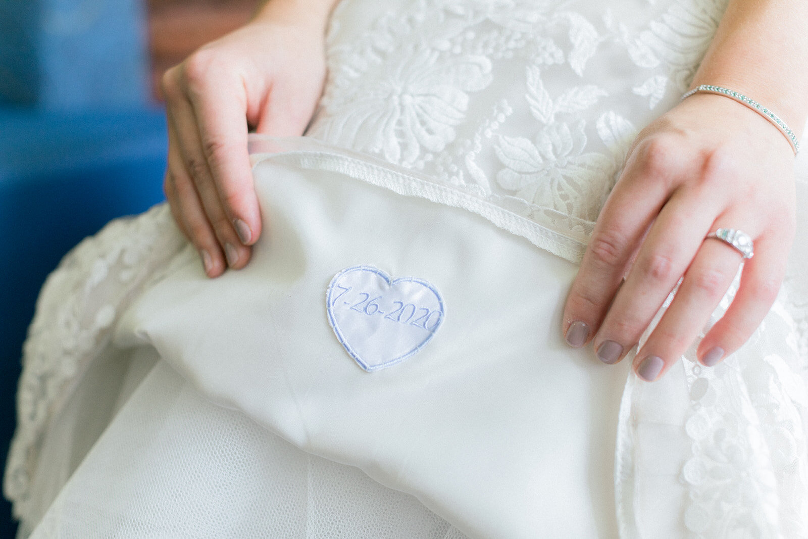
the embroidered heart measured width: 0.061m
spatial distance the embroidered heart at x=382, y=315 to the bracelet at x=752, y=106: 0.228m
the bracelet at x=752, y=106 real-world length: 0.061m
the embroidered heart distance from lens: 0.430m
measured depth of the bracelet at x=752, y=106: 0.435m
